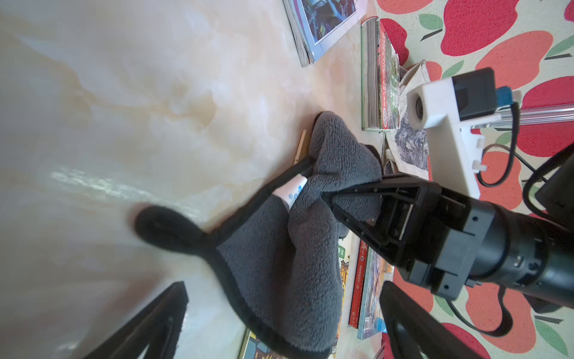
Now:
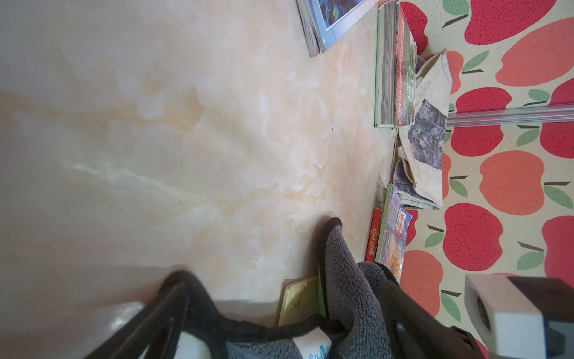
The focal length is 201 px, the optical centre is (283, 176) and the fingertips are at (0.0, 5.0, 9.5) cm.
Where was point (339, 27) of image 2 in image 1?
[326, 42]
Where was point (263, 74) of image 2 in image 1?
[263, 81]
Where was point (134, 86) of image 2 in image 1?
[167, 88]
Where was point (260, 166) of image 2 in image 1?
[262, 157]
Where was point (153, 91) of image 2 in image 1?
[181, 93]
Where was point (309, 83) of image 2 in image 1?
[302, 88]
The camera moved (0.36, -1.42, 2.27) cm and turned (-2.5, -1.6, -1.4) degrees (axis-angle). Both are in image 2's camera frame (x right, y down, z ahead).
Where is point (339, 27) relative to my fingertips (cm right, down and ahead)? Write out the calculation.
Same point in image 1: (326, 42)
Lens distortion: small
With the camera's turn undone = (326, 42) rotated by (2.5, 1.6, 1.4) degrees = (337, 29)
Disparity in x = 337 - 339 = -2 px, too small to triangulate
Depth by eye ≈ 19.0 cm
Right of the camera ≈ 5.3 cm
Down from the camera ≈ -13.2 cm
From the fingertips = (right, down, depth) - fingertips = (5.3, -13.2, 19.0) - (0.0, 5.0, 9.5) = (5.3, -18.2, 9.5) cm
Between the fingers? no
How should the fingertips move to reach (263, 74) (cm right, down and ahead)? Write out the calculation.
Same point in image 1: (263, 81)
Lens distortion: small
With the camera's turn undone = (263, 81) rotated by (2.5, 1.6, 1.4) degrees = (271, 70)
Disparity in x = 271 - 263 = 8 px, too small to triangulate
Depth by eye ≈ 13.1 cm
Right of the camera ≈ -1.3 cm
Down from the camera ≈ -6.2 cm
From the fingertips = (right, down, depth) - fingertips = (-1.3, -6.2, 13.1) - (0.0, 5.0, 9.5) = (-1.3, -11.2, 3.6) cm
Between the fingers? no
